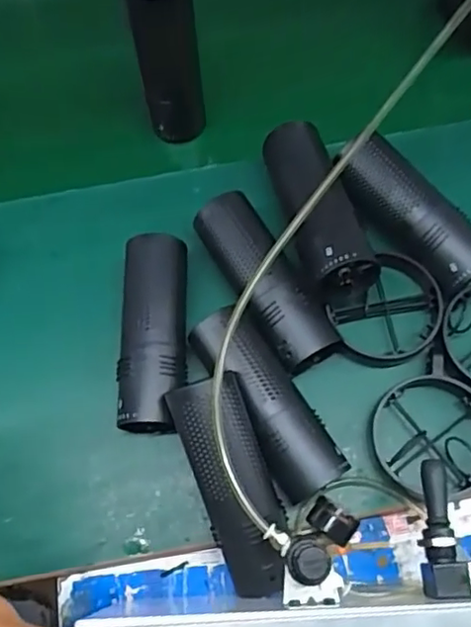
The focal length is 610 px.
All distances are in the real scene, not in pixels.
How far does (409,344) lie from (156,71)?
1.068ft

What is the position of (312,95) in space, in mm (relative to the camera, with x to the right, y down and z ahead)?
(96, -272, 787)

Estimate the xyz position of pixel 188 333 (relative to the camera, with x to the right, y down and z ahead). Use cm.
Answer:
(-4.0, 1.8, 51.5)

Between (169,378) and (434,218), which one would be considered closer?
(169,378)

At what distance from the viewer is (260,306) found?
50.2 cm

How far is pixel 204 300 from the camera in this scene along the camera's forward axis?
521mm

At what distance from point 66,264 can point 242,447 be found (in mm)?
265

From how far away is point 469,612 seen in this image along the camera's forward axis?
1.122ft

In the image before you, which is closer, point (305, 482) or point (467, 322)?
point (305, 482)

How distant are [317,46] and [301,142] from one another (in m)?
0.222

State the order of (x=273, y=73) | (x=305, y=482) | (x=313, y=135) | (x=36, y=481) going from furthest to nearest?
(x=273, y=73)
(x=313, y=135)
(x=36, y=481)
(x=305, y=482)

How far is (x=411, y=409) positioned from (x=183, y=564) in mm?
231

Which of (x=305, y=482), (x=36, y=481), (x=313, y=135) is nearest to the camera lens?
(x=305, y=482)

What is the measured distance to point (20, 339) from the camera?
0.563 metres

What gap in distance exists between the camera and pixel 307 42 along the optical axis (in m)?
0.723

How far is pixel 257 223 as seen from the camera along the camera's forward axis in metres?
0.558

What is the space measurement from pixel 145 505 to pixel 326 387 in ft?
0.604

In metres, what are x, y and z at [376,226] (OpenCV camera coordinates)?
(0.124, -0.075, 0.544)

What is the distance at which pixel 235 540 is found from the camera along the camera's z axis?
43.6cm

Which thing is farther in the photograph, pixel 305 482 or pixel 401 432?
pixel 401 432

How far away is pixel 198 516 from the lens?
1.600 ft

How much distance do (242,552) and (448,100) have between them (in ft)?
1.756

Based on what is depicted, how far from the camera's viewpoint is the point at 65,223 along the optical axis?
59.7cm
